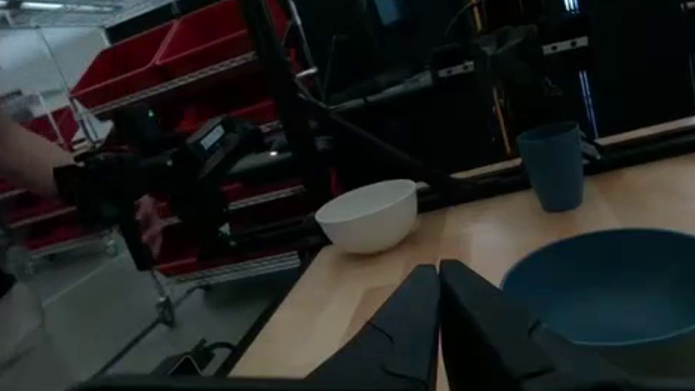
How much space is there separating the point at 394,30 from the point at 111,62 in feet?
2.403

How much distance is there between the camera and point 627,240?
337 millimetres

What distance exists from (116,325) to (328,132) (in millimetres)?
2931

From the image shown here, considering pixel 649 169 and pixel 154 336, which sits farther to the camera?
pixel 154 336

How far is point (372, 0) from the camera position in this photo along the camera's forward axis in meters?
1.215

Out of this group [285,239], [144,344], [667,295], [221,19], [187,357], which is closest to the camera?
[667,295]

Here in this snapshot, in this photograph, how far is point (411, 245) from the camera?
67.5 centimetres

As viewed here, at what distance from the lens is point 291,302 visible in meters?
0.627

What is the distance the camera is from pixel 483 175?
0.806 metres

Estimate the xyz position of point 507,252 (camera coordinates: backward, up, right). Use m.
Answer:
(-0.551, -0.067, 0.188)

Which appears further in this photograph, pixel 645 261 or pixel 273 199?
pixel 273 199

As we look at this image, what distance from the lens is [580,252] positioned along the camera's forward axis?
34.7cm

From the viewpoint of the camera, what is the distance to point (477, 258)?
564mm

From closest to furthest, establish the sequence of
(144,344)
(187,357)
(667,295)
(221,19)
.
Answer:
1. (667,295)
2. (187,357)
3. (221,19)
4. (144,344)

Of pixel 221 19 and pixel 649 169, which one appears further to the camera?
pixel 221 19

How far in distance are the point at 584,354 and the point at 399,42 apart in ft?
4.461

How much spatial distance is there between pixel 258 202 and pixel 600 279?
754mm

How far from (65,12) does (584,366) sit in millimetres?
5188

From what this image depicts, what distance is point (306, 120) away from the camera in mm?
797

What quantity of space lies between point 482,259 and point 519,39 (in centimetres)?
24.9

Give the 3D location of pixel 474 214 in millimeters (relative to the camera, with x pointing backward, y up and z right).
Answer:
(-704, -28, 190)

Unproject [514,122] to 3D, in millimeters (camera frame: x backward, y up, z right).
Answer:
(-682, 106, 243)

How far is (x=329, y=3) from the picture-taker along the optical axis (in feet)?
5.220
